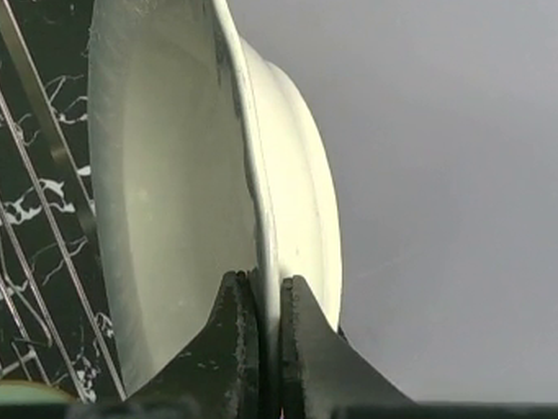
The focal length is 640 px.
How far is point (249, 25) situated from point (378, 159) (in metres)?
0.161

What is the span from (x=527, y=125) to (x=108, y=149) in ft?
1.148

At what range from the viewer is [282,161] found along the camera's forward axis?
0.138 metres

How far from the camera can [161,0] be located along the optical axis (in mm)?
187

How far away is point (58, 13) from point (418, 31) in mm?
270

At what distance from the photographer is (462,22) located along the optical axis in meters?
0.458

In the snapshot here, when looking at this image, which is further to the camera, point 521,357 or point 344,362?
point 521,357

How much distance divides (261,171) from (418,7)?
39.4 centimetres

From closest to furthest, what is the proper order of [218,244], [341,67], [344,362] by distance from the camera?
[344,362]
[218,244]
[341,67]

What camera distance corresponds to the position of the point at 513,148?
1.619ft

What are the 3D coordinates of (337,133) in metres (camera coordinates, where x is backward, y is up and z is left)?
(-0.566, 0.067, -0.052)

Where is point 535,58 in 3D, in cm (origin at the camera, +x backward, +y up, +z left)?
(-44.7, 10.7, -18.1)

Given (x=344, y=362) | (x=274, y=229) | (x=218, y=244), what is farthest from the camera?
(x=218, y=244)

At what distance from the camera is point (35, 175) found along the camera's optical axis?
0.424 metres

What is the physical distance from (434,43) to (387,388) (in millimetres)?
434

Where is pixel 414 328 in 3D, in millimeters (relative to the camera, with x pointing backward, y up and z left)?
(-656, -121, -139)

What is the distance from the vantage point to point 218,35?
131mm

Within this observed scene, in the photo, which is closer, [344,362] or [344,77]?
[344,362]

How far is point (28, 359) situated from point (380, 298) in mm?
359

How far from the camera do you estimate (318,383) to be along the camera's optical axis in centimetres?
8.3

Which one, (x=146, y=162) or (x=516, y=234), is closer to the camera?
(x=146, y=162)

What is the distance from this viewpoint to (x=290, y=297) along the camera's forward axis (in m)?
0.123

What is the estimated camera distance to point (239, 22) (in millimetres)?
550
